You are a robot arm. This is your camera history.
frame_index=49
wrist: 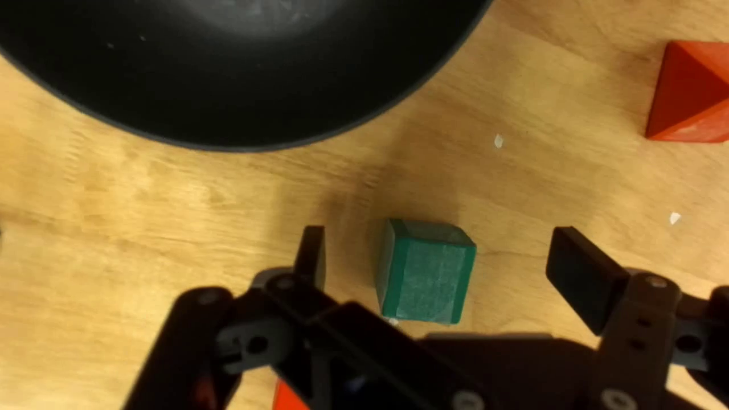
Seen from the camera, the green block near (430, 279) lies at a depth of 184 mm.
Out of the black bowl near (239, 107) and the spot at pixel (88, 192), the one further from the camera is the spot at pixel (88, 192).
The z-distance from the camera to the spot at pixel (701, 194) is 215 mm.
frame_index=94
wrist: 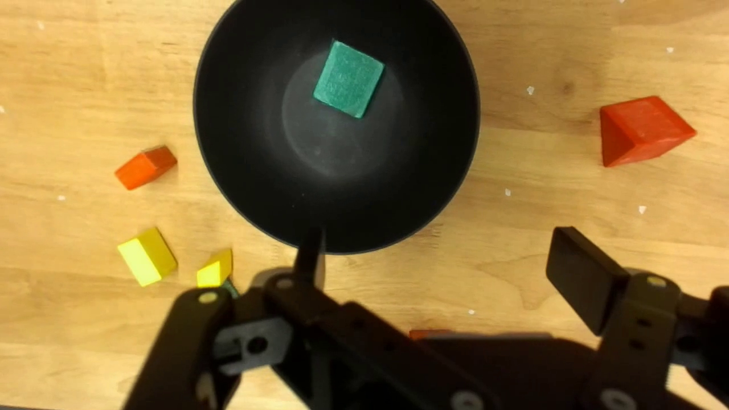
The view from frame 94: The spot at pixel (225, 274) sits 333 mm from the camera.
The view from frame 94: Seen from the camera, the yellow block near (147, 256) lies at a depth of 319 mm.
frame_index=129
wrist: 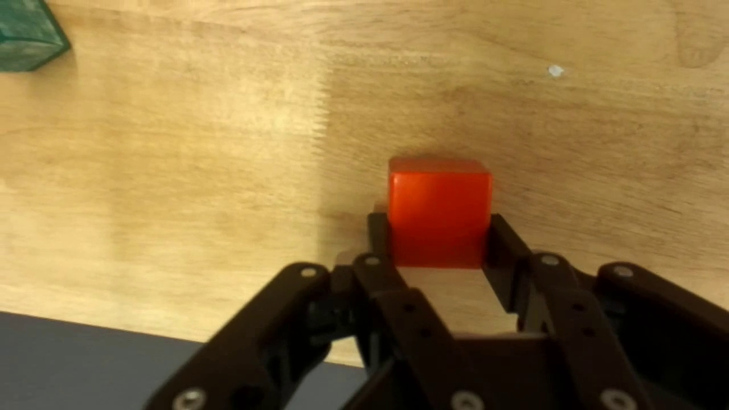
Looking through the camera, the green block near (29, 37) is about 150 mm away.
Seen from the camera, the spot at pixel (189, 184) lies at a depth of 184 mm.
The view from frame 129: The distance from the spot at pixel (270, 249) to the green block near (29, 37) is 119 mm.
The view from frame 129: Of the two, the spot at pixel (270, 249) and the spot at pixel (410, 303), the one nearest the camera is the spot at pixel (410, 303).
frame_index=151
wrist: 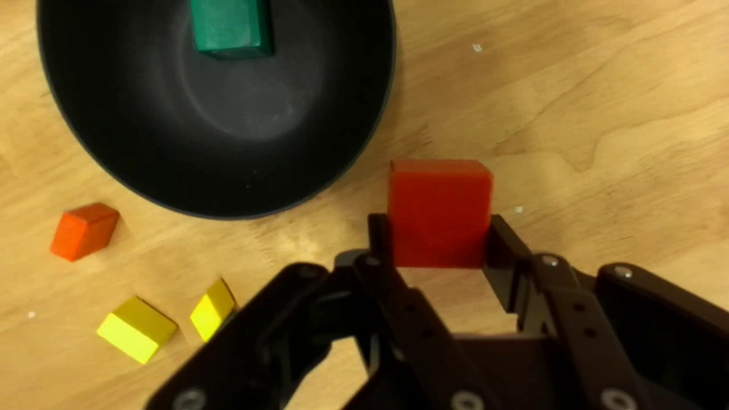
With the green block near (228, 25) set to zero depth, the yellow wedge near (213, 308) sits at 39 mm.
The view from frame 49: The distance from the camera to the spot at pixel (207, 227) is 200 mm.
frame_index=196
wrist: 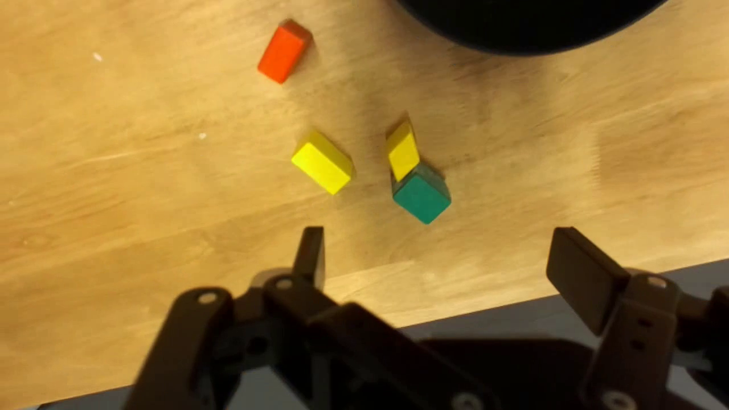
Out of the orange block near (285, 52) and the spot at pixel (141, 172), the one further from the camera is the spot at pixel (141, 172).
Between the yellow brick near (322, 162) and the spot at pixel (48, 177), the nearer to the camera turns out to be the yellow brick near (322, 162).
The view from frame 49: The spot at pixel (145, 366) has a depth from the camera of 84 mm.
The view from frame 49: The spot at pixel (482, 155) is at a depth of 201 mm.
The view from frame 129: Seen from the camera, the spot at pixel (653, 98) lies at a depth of 159 mm.
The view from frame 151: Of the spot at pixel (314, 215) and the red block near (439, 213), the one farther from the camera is the spot at pixel (314, 215).
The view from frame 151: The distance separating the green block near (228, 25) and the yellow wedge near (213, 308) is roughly 168 mm.
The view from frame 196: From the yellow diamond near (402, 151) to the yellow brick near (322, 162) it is 50 mm.
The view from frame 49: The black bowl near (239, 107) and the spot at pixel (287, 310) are 82 mm apart.
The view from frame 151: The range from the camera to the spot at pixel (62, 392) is 309 mm.
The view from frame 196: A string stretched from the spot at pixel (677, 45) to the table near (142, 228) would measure 385 mm.
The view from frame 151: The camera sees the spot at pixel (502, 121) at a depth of 268 mm.
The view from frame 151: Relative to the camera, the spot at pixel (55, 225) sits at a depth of 284 mm.
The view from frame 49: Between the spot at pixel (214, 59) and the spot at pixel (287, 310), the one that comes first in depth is the spot at pixel (287, 310).
